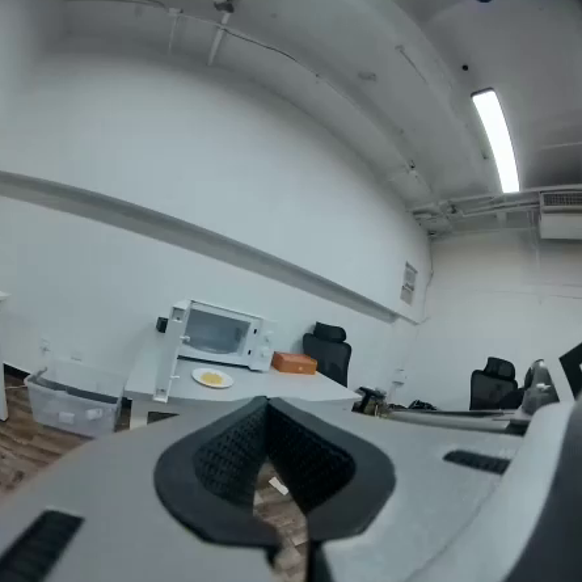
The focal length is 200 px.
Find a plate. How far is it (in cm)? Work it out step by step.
Pixel: (211, 378)
Endpoints: (191, 375), (233, 381)
Size in the image = sqrt((233 - 191)^2 + (381 - 375)^2) = 42 px
True size: about 15.5 cm
Depth = focal length * true size / size in the image = 200 * 15.5 / 42 = 73.8 cm
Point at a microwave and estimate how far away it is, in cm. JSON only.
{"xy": [203, 330], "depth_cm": 108.0}
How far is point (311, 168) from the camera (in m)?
1.667
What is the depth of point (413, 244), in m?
2.607
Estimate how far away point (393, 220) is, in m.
2.321
